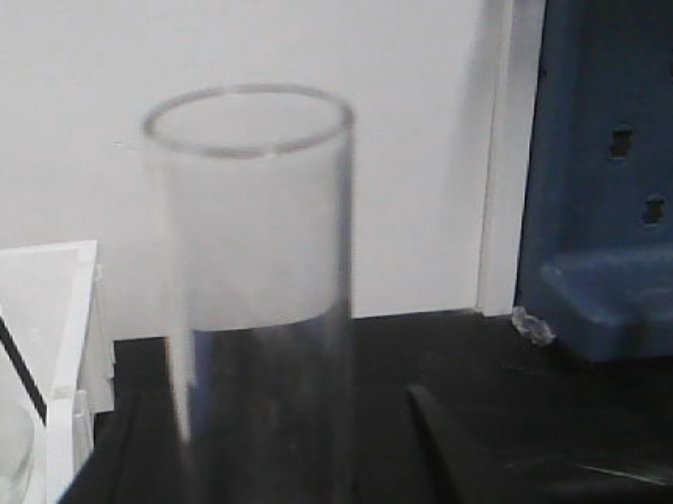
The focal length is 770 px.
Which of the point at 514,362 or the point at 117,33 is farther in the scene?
the point at 514,362

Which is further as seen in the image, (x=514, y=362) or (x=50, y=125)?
(x=514, y=362)

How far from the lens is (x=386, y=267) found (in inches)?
24.24

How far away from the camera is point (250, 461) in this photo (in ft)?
0.287

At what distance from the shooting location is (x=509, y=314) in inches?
24.76

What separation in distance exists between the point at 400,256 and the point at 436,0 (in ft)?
0.640

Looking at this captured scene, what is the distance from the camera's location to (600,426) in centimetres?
50.5

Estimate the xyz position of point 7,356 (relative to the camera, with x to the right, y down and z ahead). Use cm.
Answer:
(-18.4, 5.9, 41.6)

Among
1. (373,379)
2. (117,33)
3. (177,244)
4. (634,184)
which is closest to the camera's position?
(177,244)

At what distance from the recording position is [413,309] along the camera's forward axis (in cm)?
63.5

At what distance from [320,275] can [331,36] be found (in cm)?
47.0

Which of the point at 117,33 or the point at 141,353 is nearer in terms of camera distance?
the point at 117,33

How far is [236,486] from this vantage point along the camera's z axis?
0.288 feet

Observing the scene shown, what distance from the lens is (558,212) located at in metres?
0.586

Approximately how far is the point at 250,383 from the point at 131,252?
0.504m

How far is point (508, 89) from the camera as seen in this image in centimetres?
56.2

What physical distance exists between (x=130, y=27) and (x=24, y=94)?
8.7 cm

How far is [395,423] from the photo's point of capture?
101 mm

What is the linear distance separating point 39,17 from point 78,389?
0.873ft

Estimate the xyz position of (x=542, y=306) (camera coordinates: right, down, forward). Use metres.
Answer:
(0.153, 0.041, 0.589)

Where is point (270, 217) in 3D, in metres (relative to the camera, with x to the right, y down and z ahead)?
(-0.007, -0.004, 0.086)

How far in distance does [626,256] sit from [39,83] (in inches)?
17.71

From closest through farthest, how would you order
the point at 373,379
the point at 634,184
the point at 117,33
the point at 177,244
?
1. the point at 177,244
2. the point at 117,33
3. the point at 373,379
4. the point at 634,184
